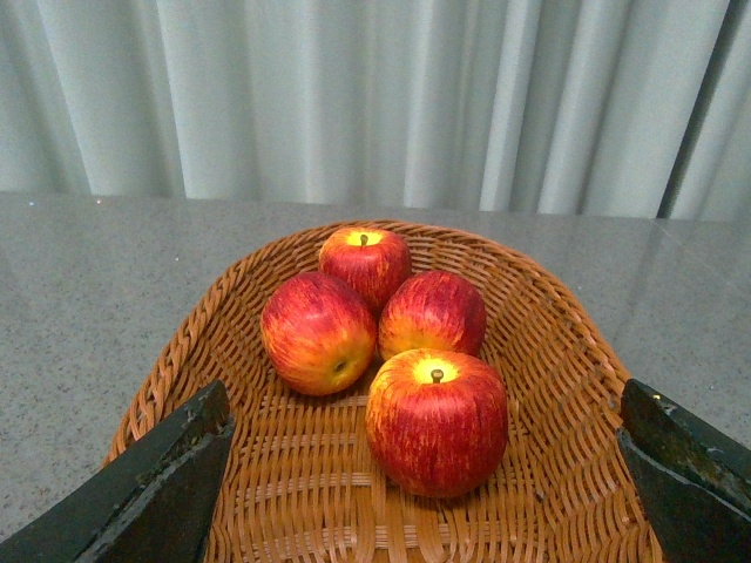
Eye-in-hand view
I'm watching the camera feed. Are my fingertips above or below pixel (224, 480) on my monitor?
The fingertips appear above pixel (224, 480) in the picture.
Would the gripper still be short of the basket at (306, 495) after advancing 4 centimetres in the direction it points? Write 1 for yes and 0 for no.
1
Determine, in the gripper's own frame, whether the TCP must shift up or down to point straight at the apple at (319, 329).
To aim directly at the apple at (319, 329), the end effector must shift, in its own frame, down.
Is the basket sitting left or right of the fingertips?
Left, judging by the image.
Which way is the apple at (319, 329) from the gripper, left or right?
Should be left.
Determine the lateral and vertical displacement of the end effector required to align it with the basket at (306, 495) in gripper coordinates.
Move the gripper 4.5 centimetres to the left and 14.1 centimetres down.
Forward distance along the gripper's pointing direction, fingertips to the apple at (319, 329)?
Around 13.8 centimetres to go.
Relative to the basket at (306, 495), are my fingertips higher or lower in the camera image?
The fingertips are higher in the camera image.
